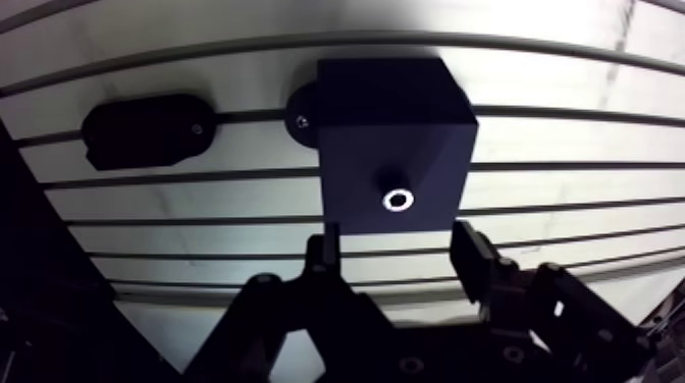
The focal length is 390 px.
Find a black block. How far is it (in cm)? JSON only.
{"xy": [392, 132], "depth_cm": 17.2}
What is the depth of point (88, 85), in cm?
22.2
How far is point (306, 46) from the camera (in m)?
0.214
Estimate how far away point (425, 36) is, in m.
0.211
